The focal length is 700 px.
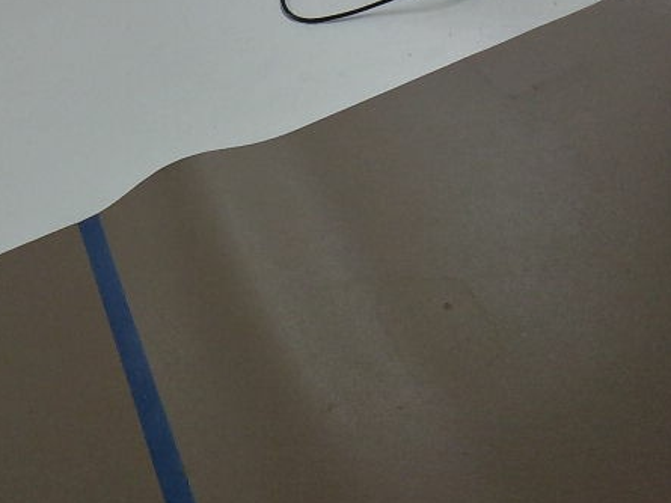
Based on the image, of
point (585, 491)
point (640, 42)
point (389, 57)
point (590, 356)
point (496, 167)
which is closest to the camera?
point (585, 491)

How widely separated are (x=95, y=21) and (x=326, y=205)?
0.36 metres

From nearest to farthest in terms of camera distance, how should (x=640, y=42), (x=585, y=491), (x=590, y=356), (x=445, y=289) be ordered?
(x=585, y=491) < (x=590, y=356) < (x=445, y=289) < (x=640, y=42)

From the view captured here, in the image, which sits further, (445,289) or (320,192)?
(320,192)

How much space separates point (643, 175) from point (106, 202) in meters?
0.32

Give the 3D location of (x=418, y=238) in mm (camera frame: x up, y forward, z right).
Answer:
(5, 296, 35)

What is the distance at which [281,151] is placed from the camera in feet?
1.08

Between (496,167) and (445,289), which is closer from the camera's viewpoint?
(445,289)

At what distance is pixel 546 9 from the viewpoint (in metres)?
0.52

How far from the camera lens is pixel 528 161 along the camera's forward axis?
31.2 cm

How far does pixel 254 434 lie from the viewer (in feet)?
0.84

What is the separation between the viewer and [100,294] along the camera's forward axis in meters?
0.30

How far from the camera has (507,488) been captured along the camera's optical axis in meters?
0.24

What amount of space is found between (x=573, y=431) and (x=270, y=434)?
10.6cm

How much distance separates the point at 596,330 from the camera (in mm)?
266

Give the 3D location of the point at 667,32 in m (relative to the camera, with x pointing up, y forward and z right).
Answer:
(0.106, 0.345, 0.160)

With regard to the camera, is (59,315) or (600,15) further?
(600,15)

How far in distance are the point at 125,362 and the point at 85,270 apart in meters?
0.05

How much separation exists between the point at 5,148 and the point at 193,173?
9.78 inches

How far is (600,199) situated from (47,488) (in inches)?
9.67

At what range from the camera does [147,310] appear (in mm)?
289

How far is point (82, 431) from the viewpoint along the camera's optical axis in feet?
0.86

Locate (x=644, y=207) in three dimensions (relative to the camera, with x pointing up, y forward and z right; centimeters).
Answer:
(1.8, 29.3, 12.6)
